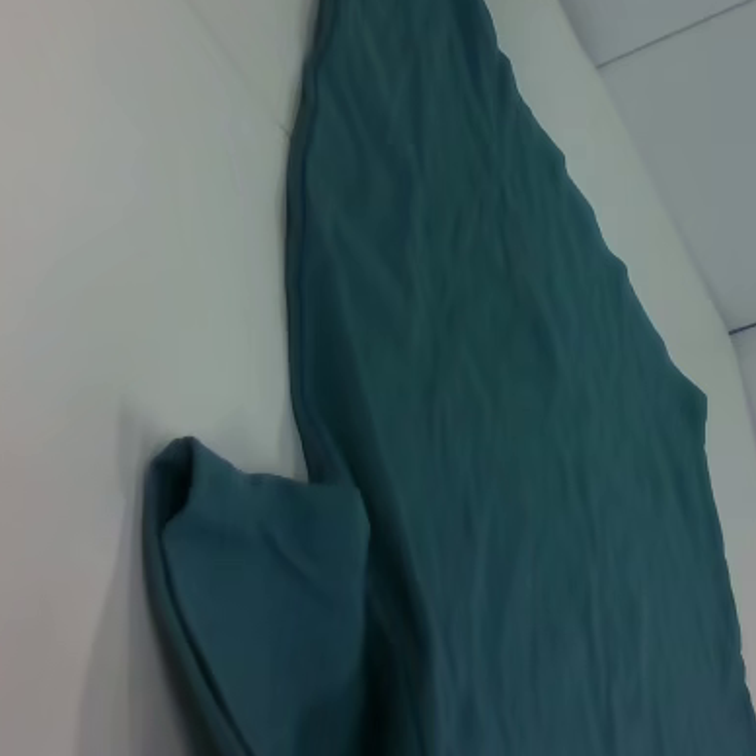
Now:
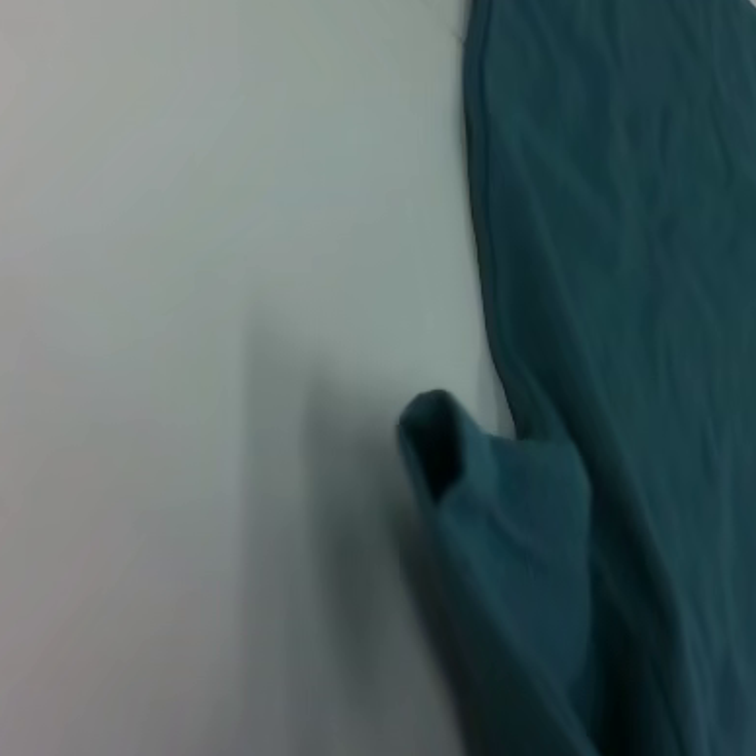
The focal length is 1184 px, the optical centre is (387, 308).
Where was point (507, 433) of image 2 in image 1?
[301, 477]
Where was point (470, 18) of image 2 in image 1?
[297, 117]
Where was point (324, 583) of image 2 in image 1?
[137, 589]
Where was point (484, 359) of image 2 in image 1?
[286, 414]
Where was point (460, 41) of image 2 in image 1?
[287, 137]
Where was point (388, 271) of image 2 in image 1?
[211, 330]
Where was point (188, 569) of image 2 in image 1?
[26, 564]
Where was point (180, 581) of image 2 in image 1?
[19, 573]
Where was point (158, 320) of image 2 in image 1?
[17, 352]
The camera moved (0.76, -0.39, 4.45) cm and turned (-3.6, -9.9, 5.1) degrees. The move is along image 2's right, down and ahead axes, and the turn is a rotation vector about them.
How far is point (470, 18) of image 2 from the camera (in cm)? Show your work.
Same point in image 1: (297, 117)
Lens distortion: small
Corrected for the turn = (297, 117) rotated by (3.6, 9.9, -5.1) degrees = (482, 39)
Disparity in y = 39 - 18 = 21 px
Pixels from centre = 39 - 308 = -269 px
Depth = (focal length × move down - pixels from centre × move ahead) / disparity = (1184 × (-0.39) - (-269) × 4.45) / 21 = (-461.76 - (-1197.05)) / 21 = 735.29 / 21 = 35.0 cm
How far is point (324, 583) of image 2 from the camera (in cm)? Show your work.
Same point in image 1: (137, 589)
Lens distortion: small
Corrected for the turn = (137, 589) rotated by (3.6, 9.9, -5.1) degrees = (369, 518)
Disparity in y = 518 - 583 = -65 px
Pixels from centre = 518 - 308 = 210 px
Depth = (focal length × move down - pixels from centre × move ahead) / disparity = (1184 × (-0.39) - 210 × 4.45) / (-65) = (-461.76 - 934.5) / (-65) = -1396.26 / (-65) = 21.5 cm
